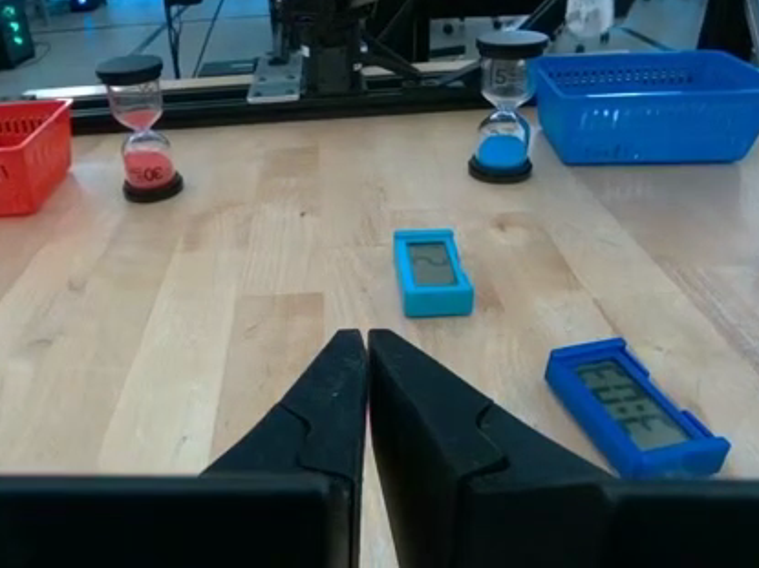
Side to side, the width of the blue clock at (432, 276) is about 35 mm.
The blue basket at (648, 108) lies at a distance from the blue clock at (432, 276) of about 225 mm.
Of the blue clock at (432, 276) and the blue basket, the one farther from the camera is the blue basket.
